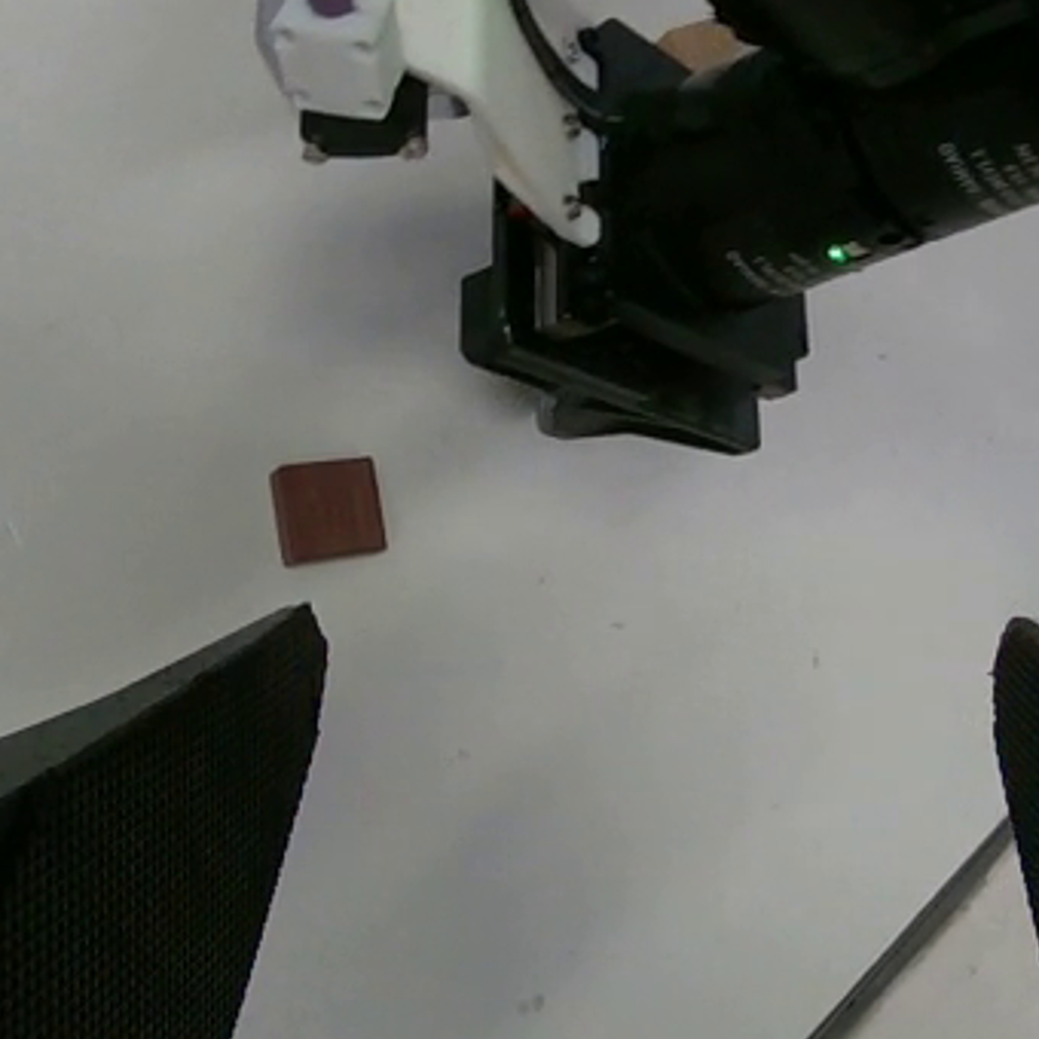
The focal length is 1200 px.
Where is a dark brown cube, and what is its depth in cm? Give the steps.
Pixel: (325, 499)
Opposite edges: (276, 518), (379, 502)
Span in pixels = √((379 − 276)² + (518 − 502)²) = 104 px
Actual span ≈ 3.0 cm
Distance from the camera = focal length × actual span ÷ span in pixels = 1200 × 3.0 ÷ 104 = 34.6 cm
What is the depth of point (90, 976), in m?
0.094
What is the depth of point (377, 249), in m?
0.398
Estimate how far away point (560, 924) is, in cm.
39.3
